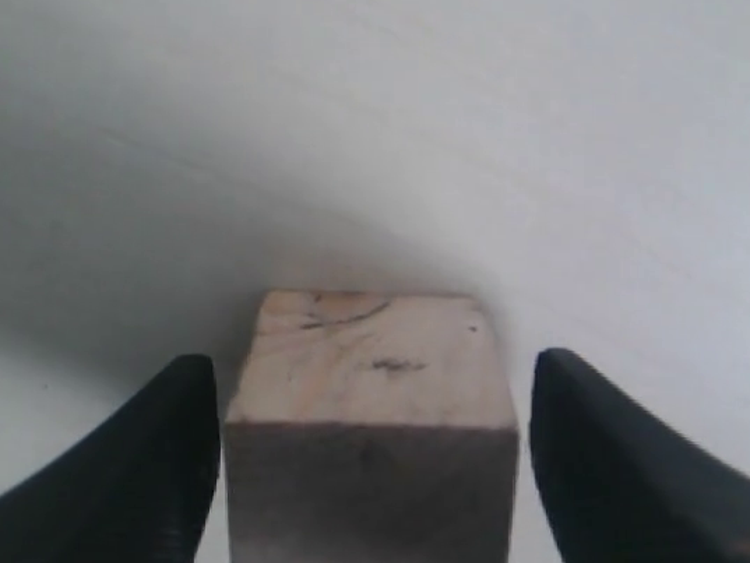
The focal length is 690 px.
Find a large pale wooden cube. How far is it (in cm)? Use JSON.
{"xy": [370, 444], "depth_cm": 9.1}
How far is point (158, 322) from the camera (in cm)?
13.1
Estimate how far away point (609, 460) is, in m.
0.087
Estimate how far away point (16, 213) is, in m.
0.124
